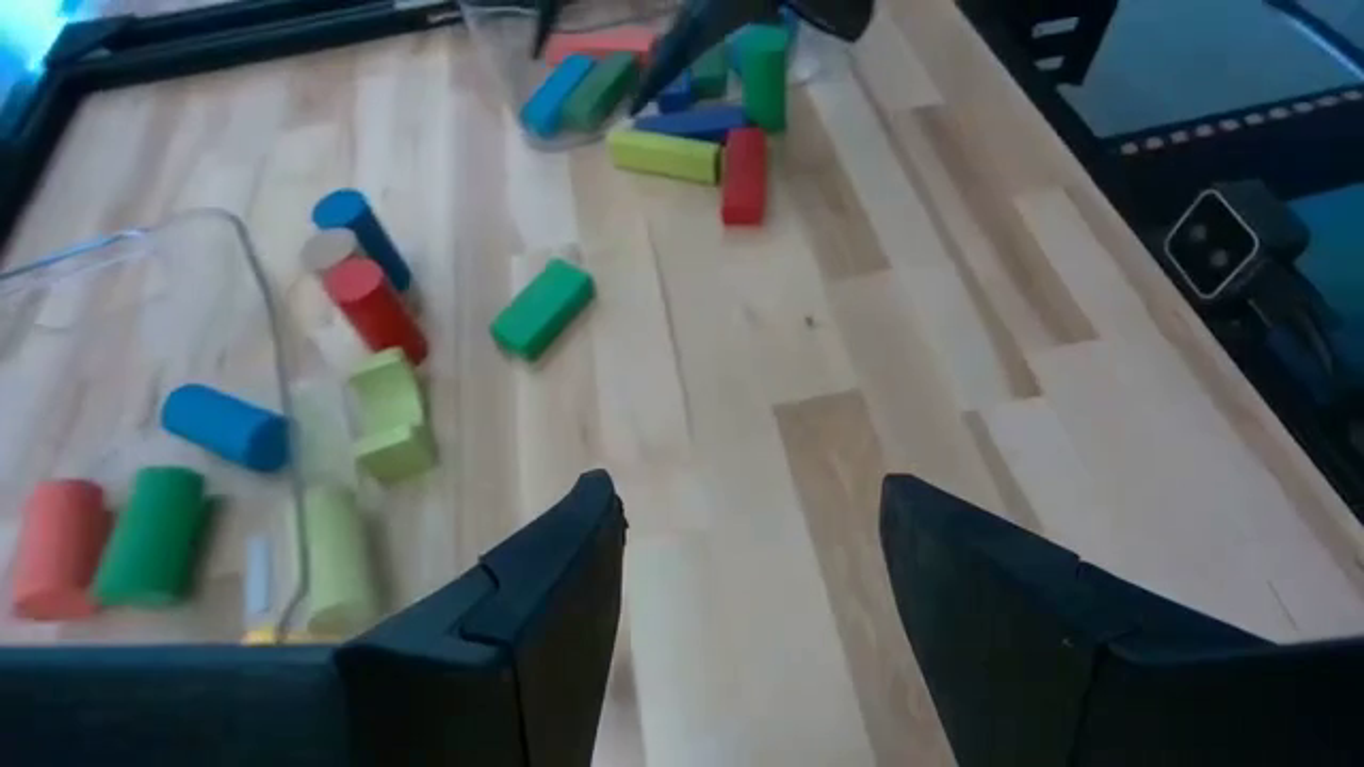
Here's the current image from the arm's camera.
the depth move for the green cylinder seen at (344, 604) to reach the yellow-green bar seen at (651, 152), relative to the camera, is farther
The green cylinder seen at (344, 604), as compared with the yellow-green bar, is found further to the left in the image.
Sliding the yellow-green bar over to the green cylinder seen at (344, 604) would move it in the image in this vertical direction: down.
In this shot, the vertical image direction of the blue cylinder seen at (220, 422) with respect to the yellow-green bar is down.
